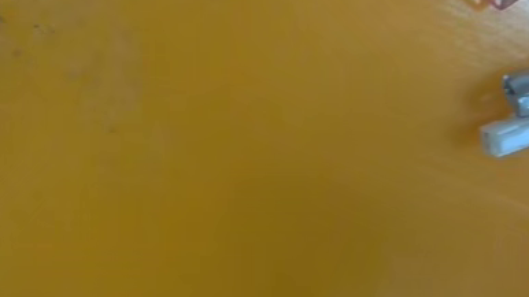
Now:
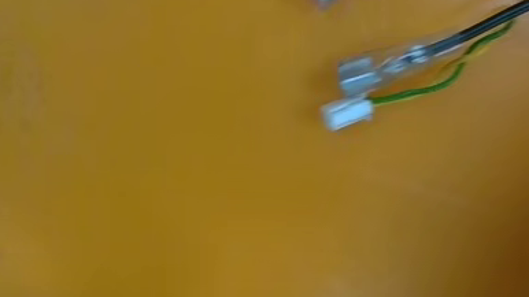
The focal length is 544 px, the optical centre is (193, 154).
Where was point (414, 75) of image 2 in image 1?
out of view
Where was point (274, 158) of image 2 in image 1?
[415, 188]
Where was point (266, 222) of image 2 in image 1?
[394, 266]
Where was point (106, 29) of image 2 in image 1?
[228, 15]
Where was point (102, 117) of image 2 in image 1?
[209, 125]
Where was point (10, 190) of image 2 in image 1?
[81, 210]
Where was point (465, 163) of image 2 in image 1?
out of view
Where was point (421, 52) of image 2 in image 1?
out of view
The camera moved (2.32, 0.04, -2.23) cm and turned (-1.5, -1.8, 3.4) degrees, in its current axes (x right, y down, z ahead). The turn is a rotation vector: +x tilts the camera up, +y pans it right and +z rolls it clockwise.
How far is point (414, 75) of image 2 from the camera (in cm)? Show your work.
In image 1: out of view, so can't triangulate
Estimated depth ≈ 10.5 cm
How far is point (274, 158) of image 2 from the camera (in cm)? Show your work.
In image 1: (415, 188)
Lens distortion: small
Corrected for the turn = (415, 188) rotated by (1.5, 1.8, -3.4) degrees = (436, 160)
Parallax in x = 436 - 274 = 162 px
Pixels from centre = 436 - 193 = 243 px
Depth = (focal length * move right - pixels from centre * move ahead) / parallax = (544 * 2.32 - 243 * (-2.23)) / 162 = (1262.08 - (-541.89)) / 162 = 1803.97 / 162 = 11.1 cm
